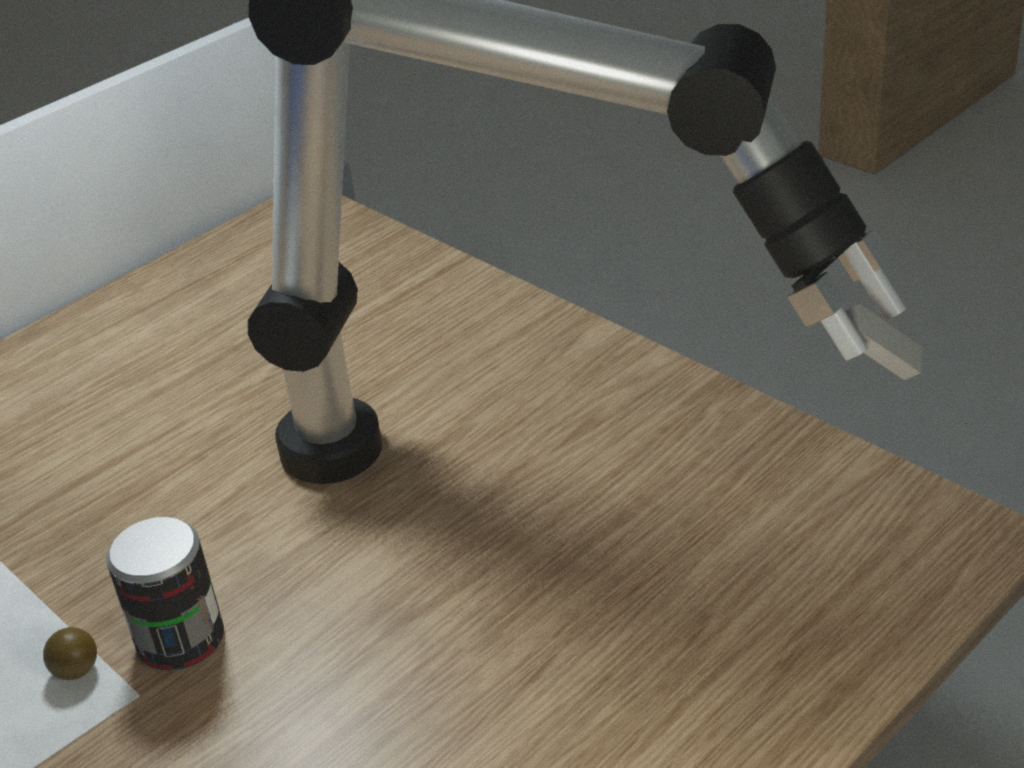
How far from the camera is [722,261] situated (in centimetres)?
289.3

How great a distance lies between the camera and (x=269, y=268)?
5.541 ft

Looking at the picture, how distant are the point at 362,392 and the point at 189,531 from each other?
1.139 feet

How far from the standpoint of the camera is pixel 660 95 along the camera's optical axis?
113.6 centimetres

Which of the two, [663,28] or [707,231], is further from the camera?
[663,28]

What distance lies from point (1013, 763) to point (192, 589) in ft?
3.975

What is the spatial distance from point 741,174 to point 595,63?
0.146 m

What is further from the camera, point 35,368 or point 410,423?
point 35,368

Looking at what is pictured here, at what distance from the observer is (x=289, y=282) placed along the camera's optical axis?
1261 mm

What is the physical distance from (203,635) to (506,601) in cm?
25.1

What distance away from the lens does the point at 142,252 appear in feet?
5.649

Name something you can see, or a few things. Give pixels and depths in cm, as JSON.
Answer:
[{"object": "block", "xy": [886, 343], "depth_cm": 116.9}, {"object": "ball", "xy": [70, 653], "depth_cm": 117.9}]

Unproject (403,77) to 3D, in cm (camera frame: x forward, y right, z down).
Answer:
(366.8, -27.1, -76.6)

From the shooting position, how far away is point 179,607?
3.817 feet

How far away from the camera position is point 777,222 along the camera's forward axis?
1145 mm

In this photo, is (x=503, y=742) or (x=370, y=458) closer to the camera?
(x=503, y=742)

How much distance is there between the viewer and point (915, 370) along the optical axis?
118.3cm

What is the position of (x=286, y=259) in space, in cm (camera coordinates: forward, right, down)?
(124.8, -19.2, -10.6)
